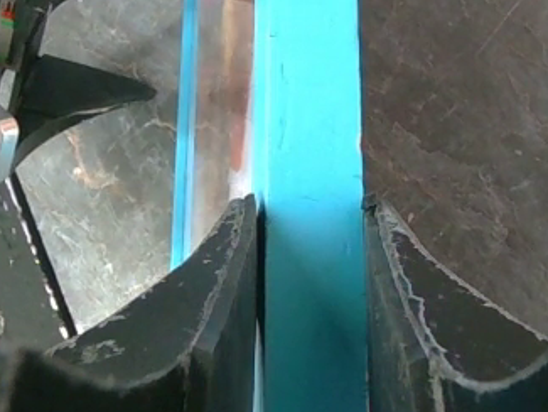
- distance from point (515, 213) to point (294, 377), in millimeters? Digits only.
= 318
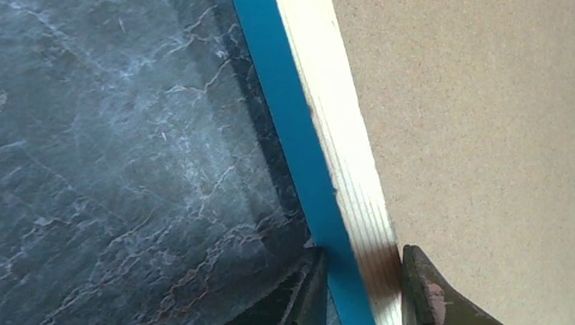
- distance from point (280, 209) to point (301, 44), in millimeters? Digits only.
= 46
